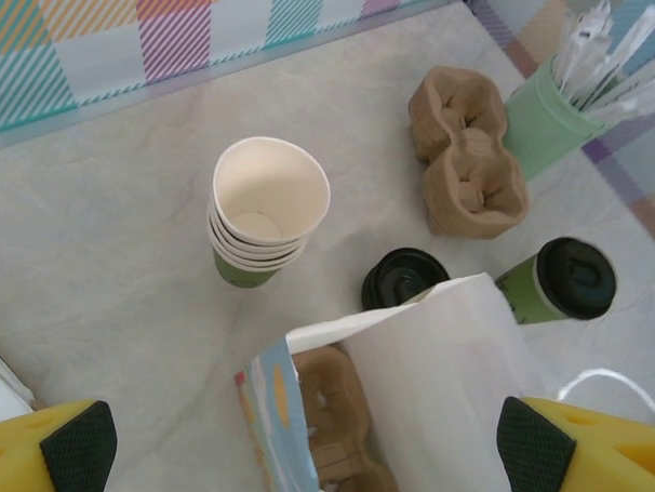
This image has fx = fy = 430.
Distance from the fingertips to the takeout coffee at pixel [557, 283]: 41.4 centimeters.
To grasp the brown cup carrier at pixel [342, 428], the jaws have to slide right.
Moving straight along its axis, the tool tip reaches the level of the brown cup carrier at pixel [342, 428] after 23.5 centimeters.
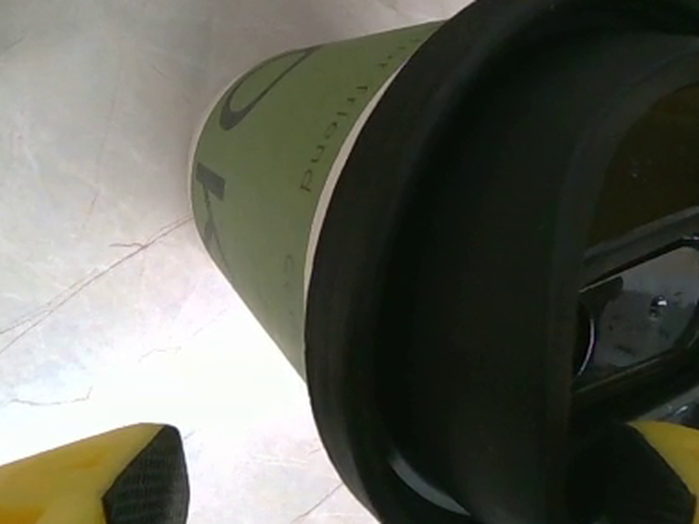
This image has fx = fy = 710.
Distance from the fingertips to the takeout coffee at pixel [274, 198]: 4.2 centimeters.
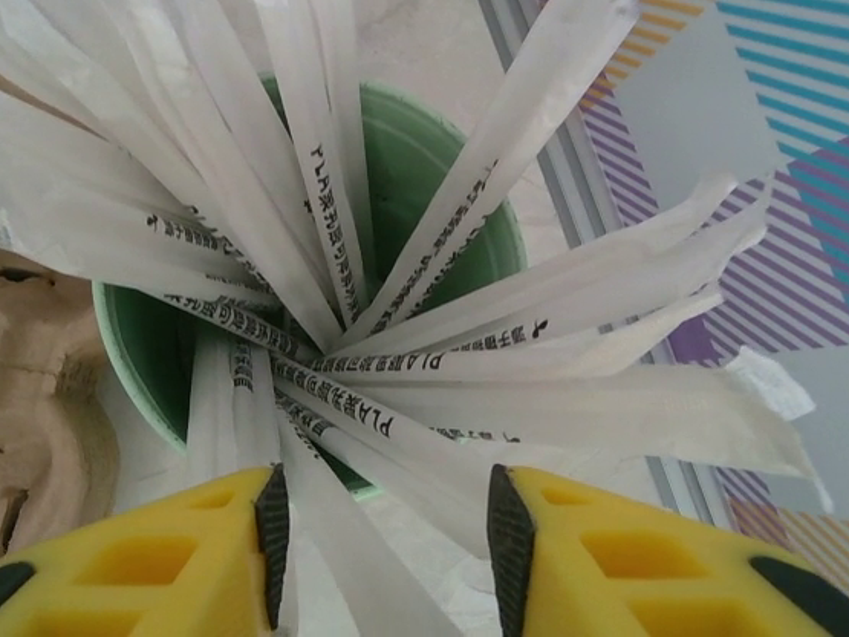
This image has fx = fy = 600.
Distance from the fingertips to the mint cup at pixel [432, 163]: 10.9 centimeters.
